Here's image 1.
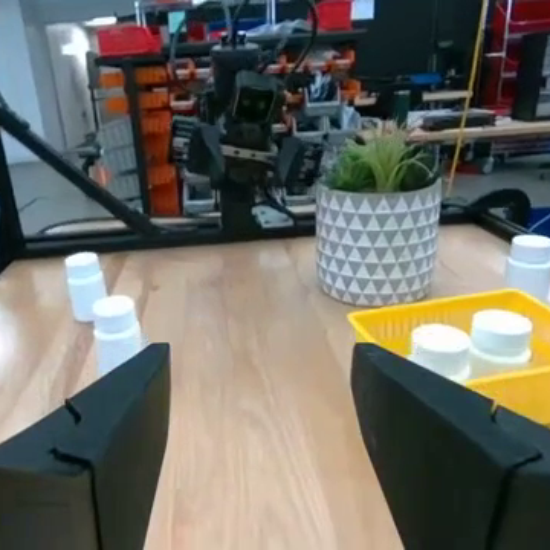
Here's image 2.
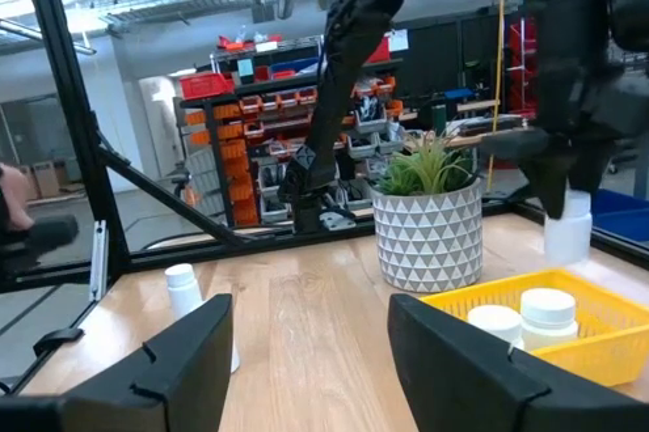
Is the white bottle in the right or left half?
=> right
